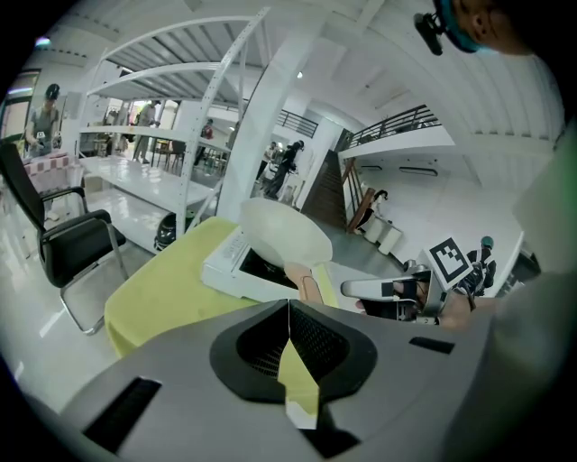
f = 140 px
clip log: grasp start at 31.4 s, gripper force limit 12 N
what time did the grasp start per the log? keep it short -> 31.4 s
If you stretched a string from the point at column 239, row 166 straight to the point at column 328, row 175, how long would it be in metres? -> ~3.64 metres
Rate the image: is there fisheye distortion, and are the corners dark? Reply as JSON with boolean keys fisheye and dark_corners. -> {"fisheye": true, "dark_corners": true}
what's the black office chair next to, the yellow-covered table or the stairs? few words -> the yellow-covered table
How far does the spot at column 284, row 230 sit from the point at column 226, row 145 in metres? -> approx 1.04 metres
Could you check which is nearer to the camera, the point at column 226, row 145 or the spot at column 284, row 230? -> That would be the spot at column 284, row 230.
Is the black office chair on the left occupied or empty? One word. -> Empty
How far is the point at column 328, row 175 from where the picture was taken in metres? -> Its depth is about 3.98 metres.
